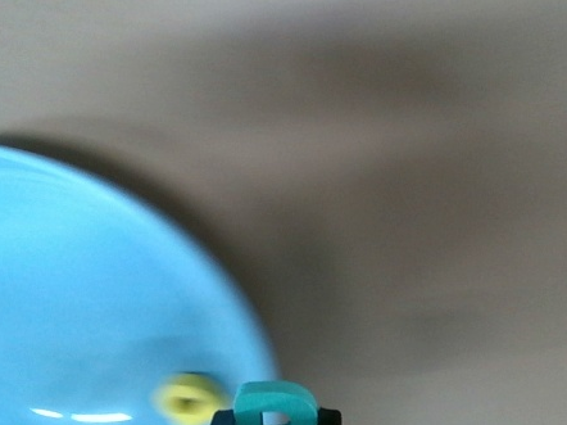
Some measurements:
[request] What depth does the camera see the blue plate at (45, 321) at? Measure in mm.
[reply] 210 millimeters
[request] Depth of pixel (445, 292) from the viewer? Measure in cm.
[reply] 18.6 centimeters
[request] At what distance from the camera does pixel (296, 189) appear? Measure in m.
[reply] 0.177 meters
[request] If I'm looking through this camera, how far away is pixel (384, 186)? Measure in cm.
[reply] 17.3 centimeters
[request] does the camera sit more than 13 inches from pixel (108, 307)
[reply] no
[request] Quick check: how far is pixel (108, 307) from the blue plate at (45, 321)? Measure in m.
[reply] 0.031 meters
